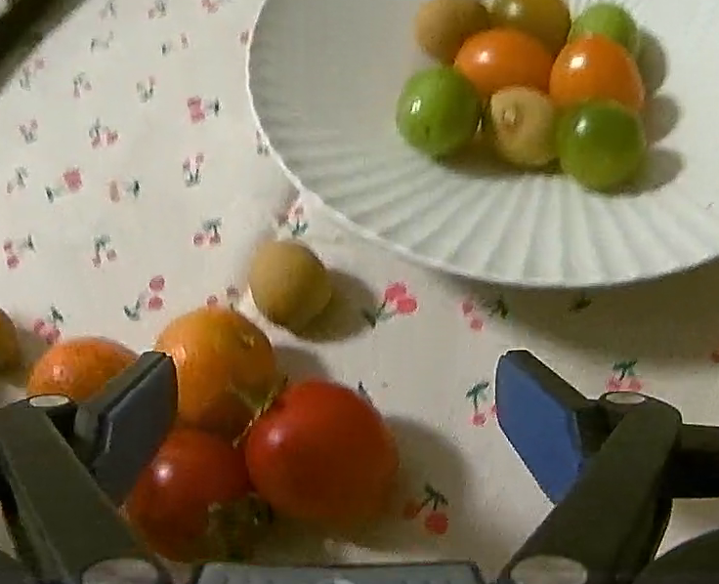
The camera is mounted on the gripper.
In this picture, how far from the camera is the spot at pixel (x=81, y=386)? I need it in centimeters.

19.5 cm or so.

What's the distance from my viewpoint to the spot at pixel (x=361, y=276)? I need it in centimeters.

Somewhere near 24.0 cm.

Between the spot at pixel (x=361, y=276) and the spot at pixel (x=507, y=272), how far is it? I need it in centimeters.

6.8 cm

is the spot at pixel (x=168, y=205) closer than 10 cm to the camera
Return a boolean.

false

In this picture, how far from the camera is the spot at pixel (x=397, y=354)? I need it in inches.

Maybe 8.8 in.

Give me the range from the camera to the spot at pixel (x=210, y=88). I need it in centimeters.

30.2 cm, roughly.

